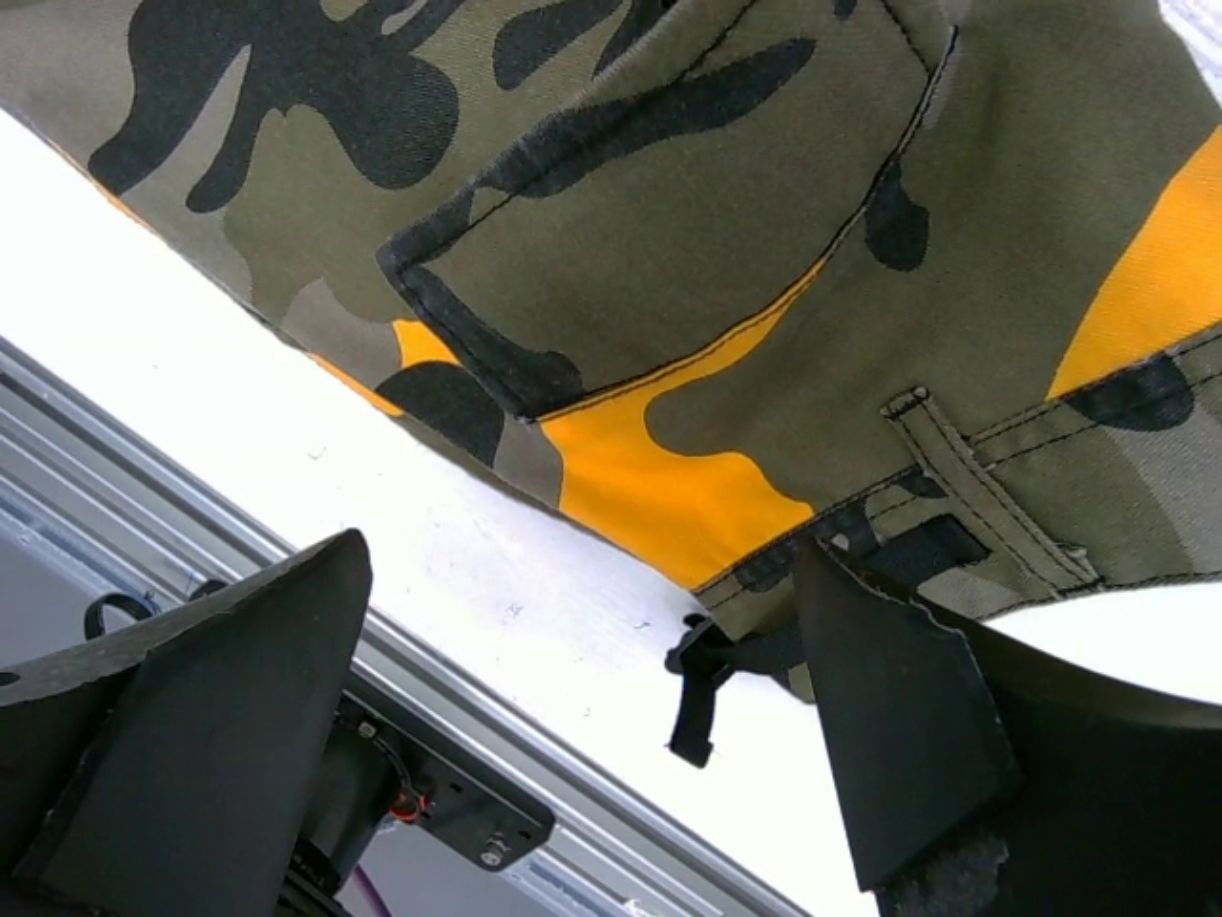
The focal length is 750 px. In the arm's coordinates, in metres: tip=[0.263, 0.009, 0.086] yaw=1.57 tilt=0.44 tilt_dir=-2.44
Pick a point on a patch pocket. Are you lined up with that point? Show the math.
Patch pocket: pixel (631, 249)
Going straight down, the gripper lands at: (638, 448)
Error right in the picture ≈ 0.002 m
Error up in the picture ≈ 0.054 m
Picture right, in the arm's axes = (cos(yaw), sin(yaw)) = (cos(1.57), sin(1.57)) = (0.001, 1.000)
Picture up, in the arm's axes = (-sin(yaw), cos(yaw)) = (-1.000, 0.001)
Move = error right * picture right + error up * picture up = 0.002 * (0.001, 1.000) + 0.054 * (-1.000, 0.001) = (-0.054, 0.002) m
Target = tip + move = (0.263, 0.009) + (-0.054, 0.002) = (0.209, 0.011) m
Length of the move = sqrt((-0.054)^2 + 0.002^2) = 0.054 m
Lined up (within 0.02 m)? 0.054 >= 0.02, so no
